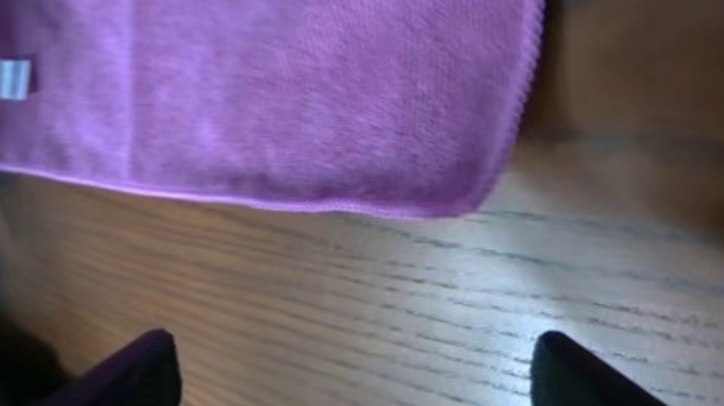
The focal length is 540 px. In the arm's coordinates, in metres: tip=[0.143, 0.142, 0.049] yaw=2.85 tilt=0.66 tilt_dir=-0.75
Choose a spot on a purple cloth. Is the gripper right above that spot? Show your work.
Purple cloth: at (275, 32)
Going straight down, the gripper lands at: (486, 271)
Offset right in the image ≈ -0.076 m
Offset up in the image ≈ 0.069 m
Image right, in the arm's axes = (cos(yaw), sin(yaw)) = (cos(2.85), sin(2.85)) = (-0.958, 0.287)
Image up, in the arm's axes = (-sin(yaw), cos(yaw)) = (-0.287, -0.958)
Move = offset right × image right + offset up × image up = -0.076 × (-0.958, 0.287) + 0.069 × (-0.287, -0.958) = (0.053, -0.088) m
New position = tip + move = (0.143, 0.142) + (0.053, -0.088) = (0.196, 0.054) m
Length of the move = √(0.053² + (-0.088)²) = 0.103 m
Lined up (within 0.02 m)? 0.103 ≥ 0.02, so no
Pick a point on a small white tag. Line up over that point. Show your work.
Small white tag: at (0, 76)
Going straight down, the gripper lands at: (486, 271)
Offset right in the image ≈ -0.268 m
Offset up in the image ≈ 0.057 m
Image right, in the arm's axes = (cos(yaw), sin(yaw)) = (cos(2.85), sin(2.85)) = (-0.958, 0.287)
Image up, in the arm's axes = (-sin(yaw), cos(yaw)) = (-0.287, -0.958)
Move = offset right × image right + offset up × image up = -0.268 × (-0.958, 0.287) + 0.057 × (-0.287, -0.958) = (0.240, -0.132) m
New position = tip + move = (0.143, 0.142) + (0.240, -0.132) = (0.383, 0.010) m
Length of the move = √(0.240² + (-0.132)²) = 0.274 m
Lined up before the move (within 0.02 m)? 0.274 ≥ 0.02, so no
